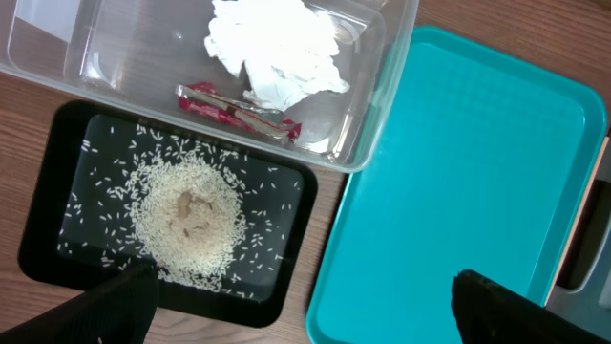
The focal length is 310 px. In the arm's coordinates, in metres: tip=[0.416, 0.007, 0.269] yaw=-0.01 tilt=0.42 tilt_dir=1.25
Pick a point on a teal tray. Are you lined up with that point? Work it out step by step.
Teal tray: pixel (463, 197)
Going straight down, the gripper lands at: (273, 187)
Error right in the image ≈ 0.241 m
Error up in the image ≈ -0.014 m
Image right, in the arm's axes = (cos(yaw), sin(yaw)) = (cos(-0.01), sin(-0.01)) = (1.000, -0.010)
Image up, in the arm's axes = (-sin(yaw), cos(yaw)) = (0.010, 1.000)
Move = error right × image right + error up × image up = 0.241 × (1.000, -0.010) + (-0.014) × (0.010, 1.000) = (0.241, -0.016) m
Target = tip + move = (0.416, 0.007) + (0.241, -0.016) = (0.657, -0.009) m
Length of the move = √(0.241² + (-0.016)²) = 0.242 m
Lined up (within 0.02 m)? 0.242 ≥ 0.02, so no
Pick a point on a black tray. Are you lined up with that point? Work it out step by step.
Black tray: pixel (67, 267)
Going straight down, the gripper lands at: (273, 187)
Error right in the image ≈ -0.229 m
Error up in the image ≈ -0.089 m
Image right, in the arm's axes = (cos(yaw), sin(yaw)) = (cos(-0.01), sin(-0.01)) = (1.000, -0.010)
Image up, in the arm's axes = (-sin(yaw), cos(yaw)) = (0.010, 1.000)
Move = error right × image right + error up × image up = -0.229 × (1.000, -0.010) + (-0.089) × (0.010, 1.000) = (-0.230, -0.087) m
Target = tip + move = (0.416, 0.007) + (-0.230, -0.087) = (0.186, -0.080) m
Length of the move = √((-0.230)² + (-0.087)²) = 0.246 m
Lined up (within 0.02 m)? 0.246 ≥ 0.02, so no
